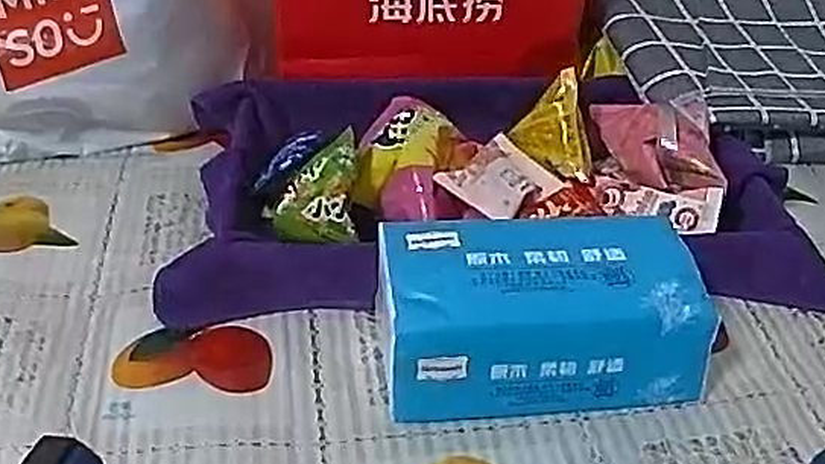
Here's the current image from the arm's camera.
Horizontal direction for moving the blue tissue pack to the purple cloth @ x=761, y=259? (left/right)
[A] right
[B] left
A
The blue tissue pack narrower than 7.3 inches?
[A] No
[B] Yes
B
